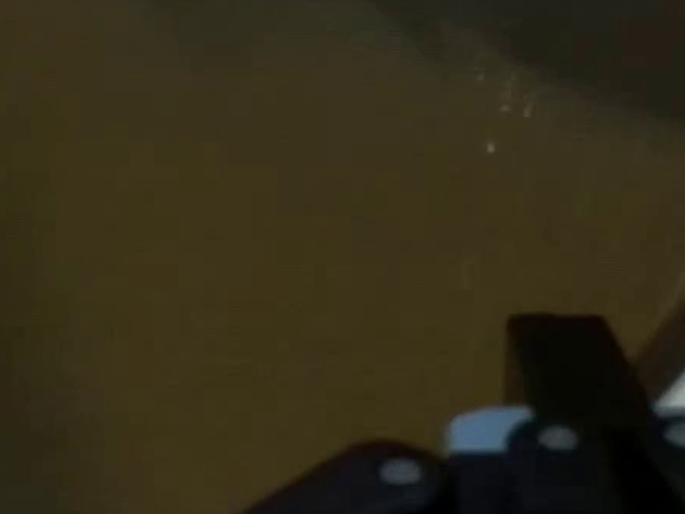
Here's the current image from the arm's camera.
Prompt: For this image, determine the depth of the spot at (x=151, y=367). (in metres) Just the number.
Response: 0.404

Prompt: The spot at (x=588, y=353) or the spot at (x=653, y=231), which one's closer?
Response: spot at (x=588, y=353)

Prompt: Would the spot at (x=223, y=74) be farther from the viewpoint than the spot at (x=97, y=177)? True or false?
Response: False.

Prompt: Depth to the spot at (x=10, y=393), please. (in metres) Just the number.
Response: 0.508

Prompt: Is the spot at (x=625, y=196) in excess of 0.1 meters from the lens? True or false?
Response: True.

